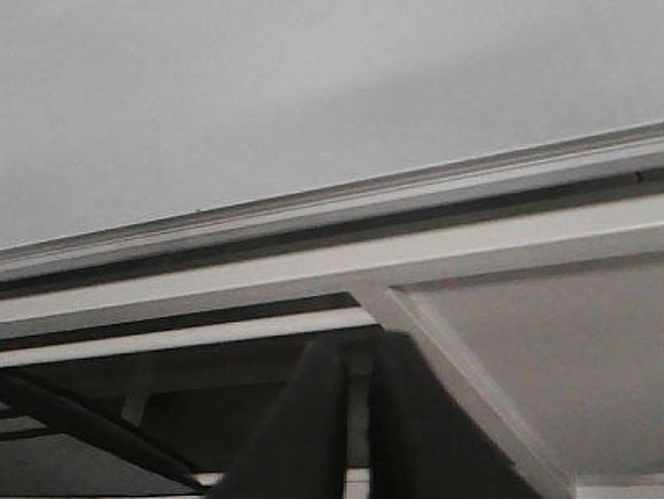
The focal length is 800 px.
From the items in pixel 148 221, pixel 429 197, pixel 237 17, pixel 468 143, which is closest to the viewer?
pixel 237 17

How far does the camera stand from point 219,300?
0.400 m

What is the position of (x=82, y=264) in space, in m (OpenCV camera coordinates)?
(-0.115, 0.006, 0.378)

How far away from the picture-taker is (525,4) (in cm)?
22.2

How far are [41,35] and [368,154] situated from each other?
116 millimetres

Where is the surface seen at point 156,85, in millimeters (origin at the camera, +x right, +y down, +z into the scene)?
(-59, -55, 270)

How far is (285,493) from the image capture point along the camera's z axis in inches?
3.08

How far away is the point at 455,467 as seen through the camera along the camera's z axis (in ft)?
0.268

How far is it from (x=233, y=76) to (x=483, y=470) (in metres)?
0.202

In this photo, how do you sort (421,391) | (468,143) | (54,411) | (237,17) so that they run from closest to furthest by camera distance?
1. (421,391)
2. (237,17)
3. (468,143)
4. (54,411)

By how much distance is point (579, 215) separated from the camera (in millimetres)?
312

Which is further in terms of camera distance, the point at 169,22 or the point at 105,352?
the point at 105,352

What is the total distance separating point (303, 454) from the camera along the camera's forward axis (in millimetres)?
85

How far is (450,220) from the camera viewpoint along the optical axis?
1.118 ft

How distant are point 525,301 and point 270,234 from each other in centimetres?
13.0

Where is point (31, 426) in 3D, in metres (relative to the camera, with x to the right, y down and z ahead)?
(-0.220, 0.129, 0.617)

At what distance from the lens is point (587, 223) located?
310 millimetres

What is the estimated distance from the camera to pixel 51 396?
0.601 metres

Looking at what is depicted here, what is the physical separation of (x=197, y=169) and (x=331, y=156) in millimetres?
55

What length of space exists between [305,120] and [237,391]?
0.621ft

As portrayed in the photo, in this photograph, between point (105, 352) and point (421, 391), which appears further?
point (105, 352)

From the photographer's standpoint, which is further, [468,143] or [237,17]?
[468,143]

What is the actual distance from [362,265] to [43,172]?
13.7 cm
